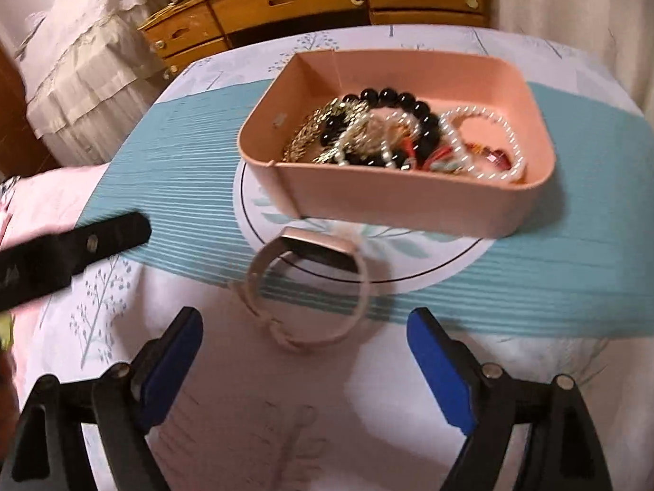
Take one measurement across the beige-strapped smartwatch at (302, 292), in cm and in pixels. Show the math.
Actual size ≈ 5.6 cm
Edge pixels: (268, 328), (352, 243)
Size in pixels = √((352 - 268)² + (328 - 243)²) = 120 px
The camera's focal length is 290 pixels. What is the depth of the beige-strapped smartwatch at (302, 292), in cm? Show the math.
Distance = focal length · actual size / size in pixels = 290 · 5.6 / 120 = 13.5 cm
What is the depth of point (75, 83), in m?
0.95
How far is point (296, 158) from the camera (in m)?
0.20
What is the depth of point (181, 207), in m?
0.22
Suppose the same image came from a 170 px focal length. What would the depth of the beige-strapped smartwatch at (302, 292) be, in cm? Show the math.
Distance = focal length · actual size / size in pixels = 170 · 5.6 / 120 = 7.9 cm
